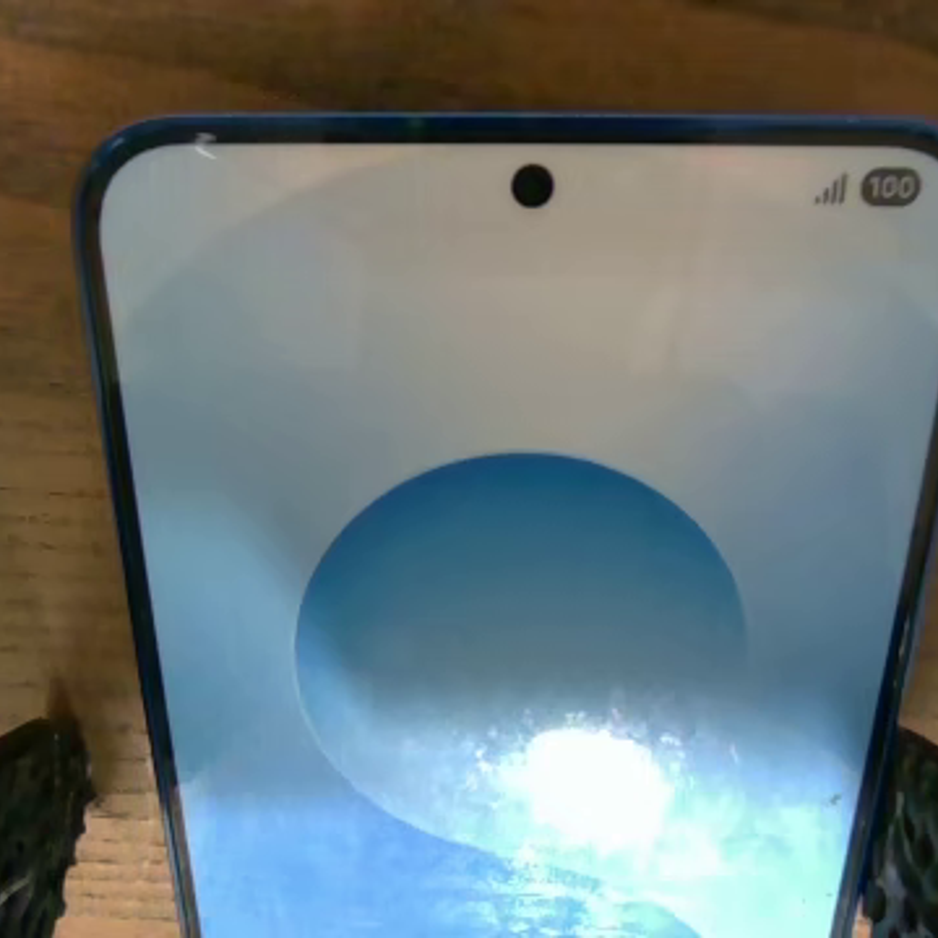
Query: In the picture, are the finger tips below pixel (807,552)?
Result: yes
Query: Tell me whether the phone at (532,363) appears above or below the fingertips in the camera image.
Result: above
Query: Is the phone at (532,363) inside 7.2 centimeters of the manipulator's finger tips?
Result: yes
